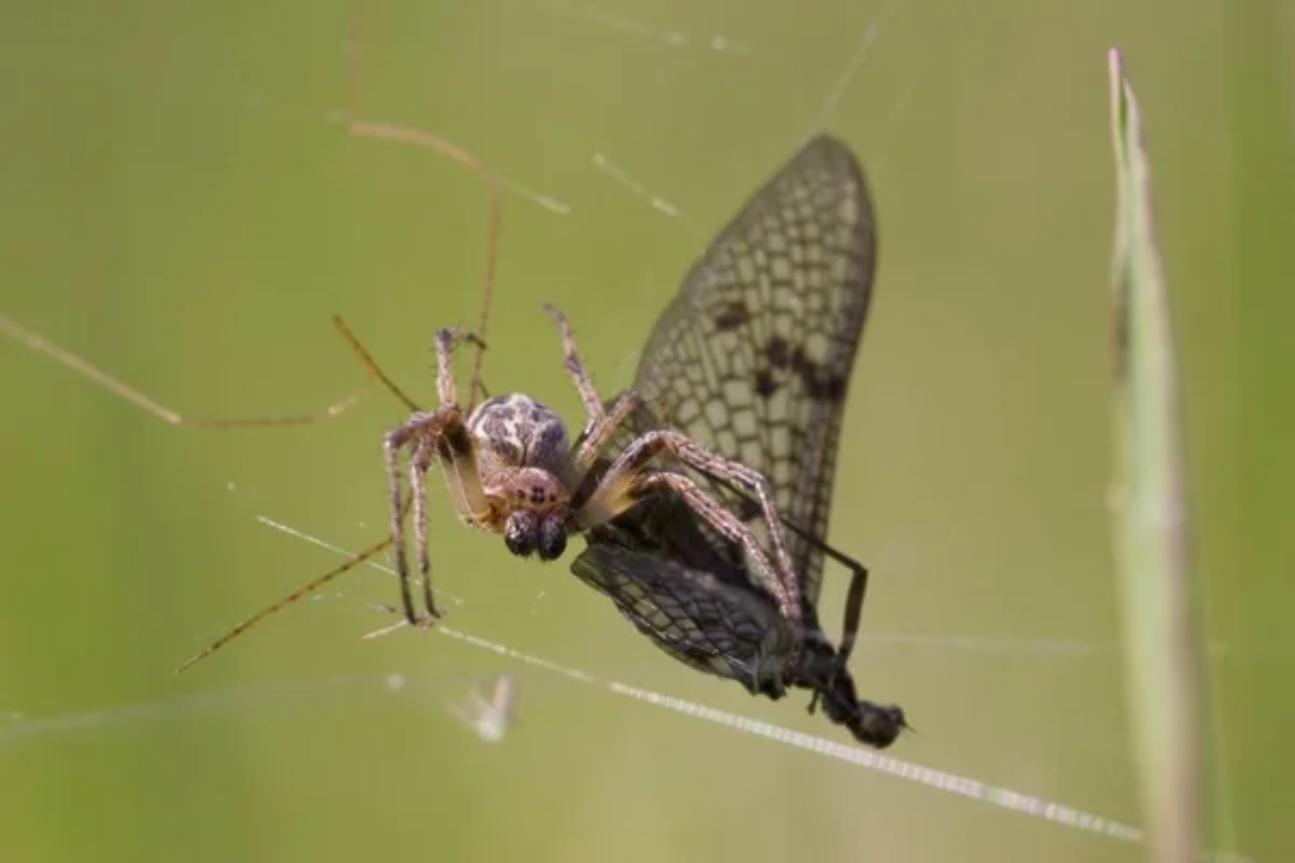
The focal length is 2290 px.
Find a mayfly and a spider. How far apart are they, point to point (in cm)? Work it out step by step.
Mayfly: at (762, 421), depth ~ 6.9 cm
Spider: at (557, 475), depth ~ 6.8 cm
Gap across the image ~ 0.6 cm
Depth gap = 6.9 - 6.8 = 0.1 cm
Straight-line distance = sqrt(gap across the image**2 + depth gap**2) = sqrt(0.6**2 + 0.1**2) = 0.6 cm
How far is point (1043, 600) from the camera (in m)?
0.089
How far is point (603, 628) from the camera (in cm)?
8.1
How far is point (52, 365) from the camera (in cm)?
9.1
